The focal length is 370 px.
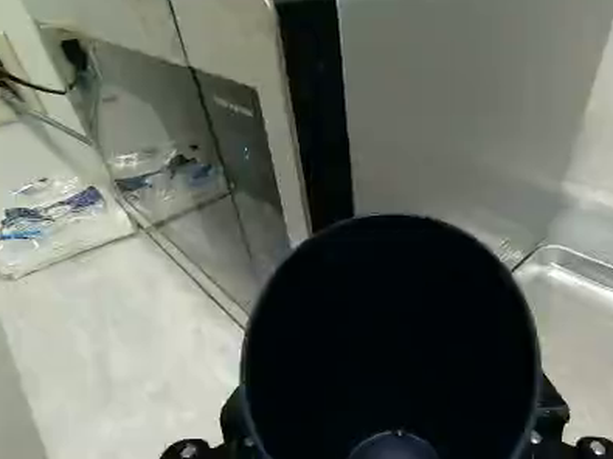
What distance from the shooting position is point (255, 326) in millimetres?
111

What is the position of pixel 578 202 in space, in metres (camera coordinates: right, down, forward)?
(0.358, -0.040, 0.436)

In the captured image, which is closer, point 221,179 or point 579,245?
point 221,179

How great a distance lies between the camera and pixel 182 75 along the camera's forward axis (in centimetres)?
24.0

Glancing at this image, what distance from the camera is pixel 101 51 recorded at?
14.27 inches

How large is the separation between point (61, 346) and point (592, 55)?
64.4 cm

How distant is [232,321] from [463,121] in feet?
1.149

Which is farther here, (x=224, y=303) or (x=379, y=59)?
(x=224, y=303)

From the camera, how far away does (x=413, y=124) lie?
8.03 inches

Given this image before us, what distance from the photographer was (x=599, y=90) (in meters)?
0.399

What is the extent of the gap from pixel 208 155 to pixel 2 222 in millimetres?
537

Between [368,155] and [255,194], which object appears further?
[255,194]

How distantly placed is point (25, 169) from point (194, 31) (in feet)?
2.052

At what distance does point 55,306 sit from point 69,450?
8.88 inches

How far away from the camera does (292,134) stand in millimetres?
170

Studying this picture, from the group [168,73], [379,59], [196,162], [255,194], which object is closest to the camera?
[379,59]

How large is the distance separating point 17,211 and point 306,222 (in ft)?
2.078

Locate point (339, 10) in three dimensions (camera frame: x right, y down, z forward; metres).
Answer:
(0.014, -0.085, 0.156)

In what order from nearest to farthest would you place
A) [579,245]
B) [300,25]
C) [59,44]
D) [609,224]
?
1. [300,25]
2. [609,224]
3. [579,245]
4. [59,44]

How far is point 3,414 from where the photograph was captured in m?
0.824

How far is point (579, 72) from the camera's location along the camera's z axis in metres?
0.315

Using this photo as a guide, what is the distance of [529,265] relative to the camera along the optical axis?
0.434 metres

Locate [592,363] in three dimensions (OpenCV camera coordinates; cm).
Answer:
(29.4, 13.8, 31.8)
